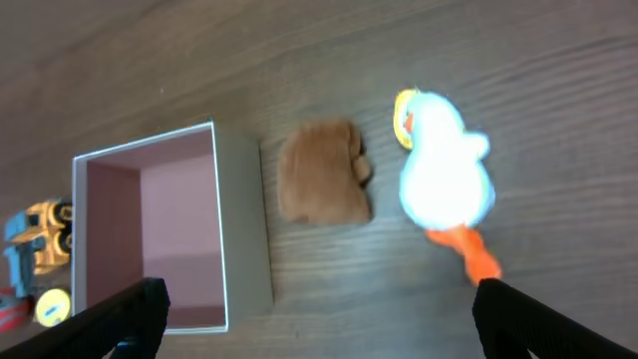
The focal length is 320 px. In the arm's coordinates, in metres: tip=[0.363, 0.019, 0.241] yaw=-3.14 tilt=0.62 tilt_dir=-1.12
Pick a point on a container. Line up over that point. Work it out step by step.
Container: pixel (169, 217)
Going straight down, the gripper lands at: (389, 241)
Offset right in the image ~ -0.281 m
Offset up in the image ~ 0.022 m
Image right, in the arm's axes = (cos(yaw), sin(yaw)) = (cos(-3.14), sin(-3.14)) = (-1.000, -0.002)
Image up, in the arm's axes = (-sin(yaw), cos(yaw)) = (0.002, -1.000)
Move = offset right * image right + offset up * image up = -0.281 * (-1.000, -0.002) + 0.022 * (0.002, -1.000) = (0.281, -0.021) m
Target = tip + move = (0.363, 0.019) + (0.281, -0.021) = (0.644, -0.002) m
Distance to move = sqrt(0.281**2 + (-0.021)**2) = 0.282 m
Lined up to begin with (within 0.02 m)? 0.282 >= 0.02, so no
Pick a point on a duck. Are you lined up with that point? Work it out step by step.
Duck: pixel (446, 187)
Going straight down, the gripper lands at: (389, 241)
Offset right in the image ~ 0.050 m
Offset up in the image ~ 0.048 m
Image right, in the arm's axes = (cos(yaw), sin(yaw)) = (cos(-3.14), sin(-3.14)) = (-1.000, -0.002)
Image up, in the arm's axes = (-sin(yaw), cos(yaw)) = (0.002, -1.000)
Move = offset right * image right + offset up * image up = 0.050 * (-1.000, -0.002) + 0.048 * (0.002, -1.000) = (-0.050, -0.048) m
Target = tip + move = (0.363, 0.019) + (-0.050, -0.048) = (0.313, -0.029) m
Distance to move = sqrt((-0.050)**2 + (-0.048)**2) = 0.069 m
Lined up (within 0.02 m)? 0.069 >= 0.02, so no
